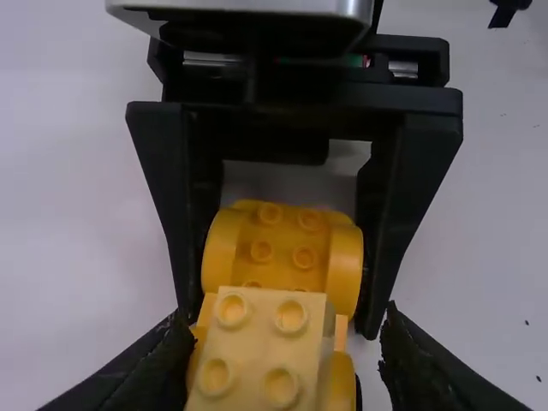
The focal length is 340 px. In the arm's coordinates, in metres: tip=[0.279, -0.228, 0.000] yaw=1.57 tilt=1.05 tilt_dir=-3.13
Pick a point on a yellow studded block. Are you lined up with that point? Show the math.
Yellow studded block: pixel (263, 244)
Spot straight below the gripper: (283, 330)
Error right in the picture ≈ -0.007 m
Error up in the picture ≈ 0.029 m
Picture right, in the arm's axes = (cos(yaw), sin(yaw)) = (cos(1.57), sin(1.57)) = (0.001, 1.000)
Picture up, in the arm's axes = (-sin(yaw), cos(yaw)) = (-1.000, 0.001)
Move = error right × picture right + error up × picture up = -0.007 × (0.001, 1.000) + 0.029 × (-1.000, 0.001) = (-0.029, -0.007) m
New position = tip + move = (0.279, -0.228) + (-0.029, -0.007) = (0.250, -0.235) m
Distance to move = √((-0.029)² + (-0.007)²) = 0.030 m
Lined up (within 0.02 m)? 0.030 ≥ 0.02, so no
